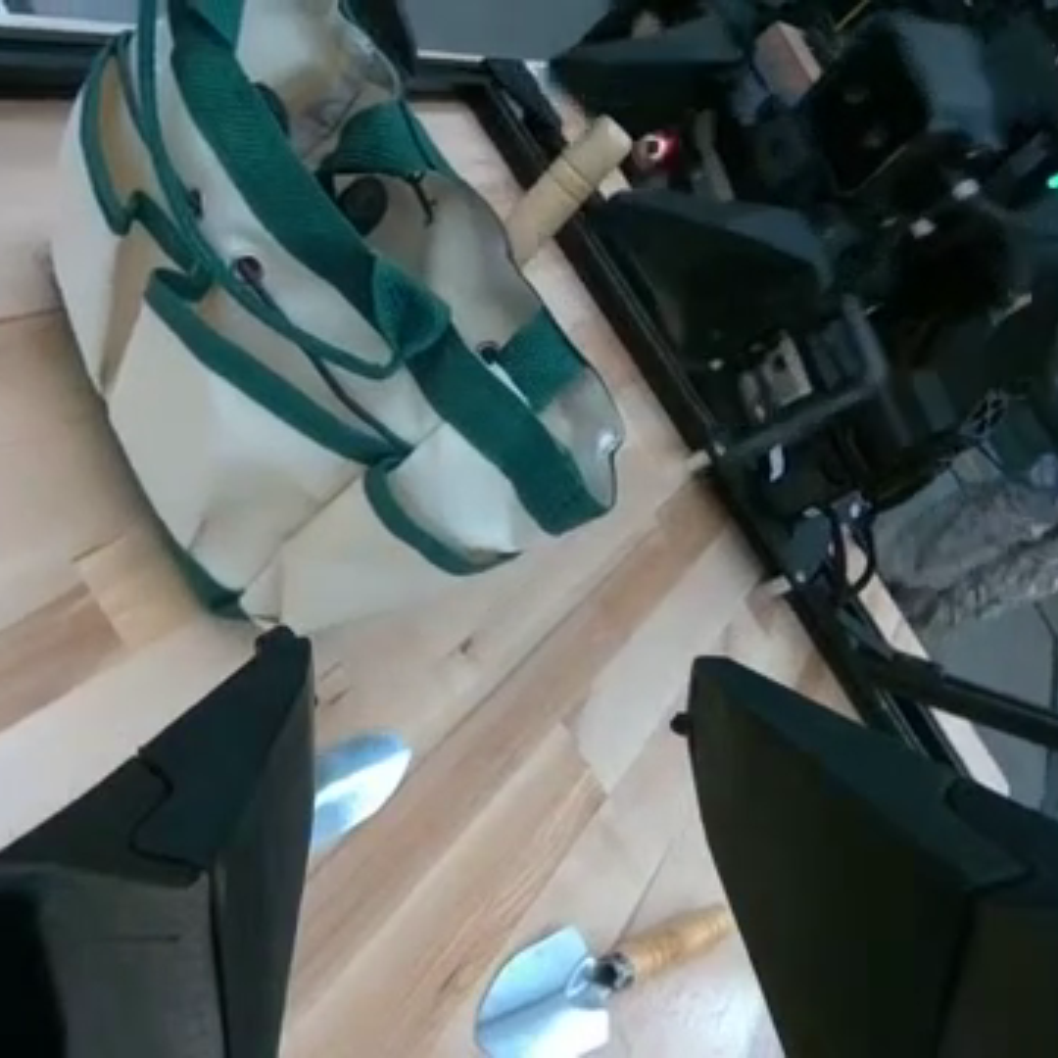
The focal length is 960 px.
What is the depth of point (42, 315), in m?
0.359
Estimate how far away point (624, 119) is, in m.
0.335
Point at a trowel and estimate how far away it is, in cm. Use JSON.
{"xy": [551, 988], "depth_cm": 38.5}
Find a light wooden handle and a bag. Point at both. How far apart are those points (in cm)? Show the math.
Light wooden handle: pixel (598, 151), depth ~ 29.8 cm
Bag: pixel (362, 407), depth ~ 28.1 cm
Gap in the image plane ~ 11.0 cm
Depth gap = 29.8 - 28.1 = 1.7 cm
Straight-line distance = sqrt(gap in the image plane**2 + depth gap**2) = sqrt(11.0**2 + 1.7**2) = 11.1 cm
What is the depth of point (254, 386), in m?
0.286
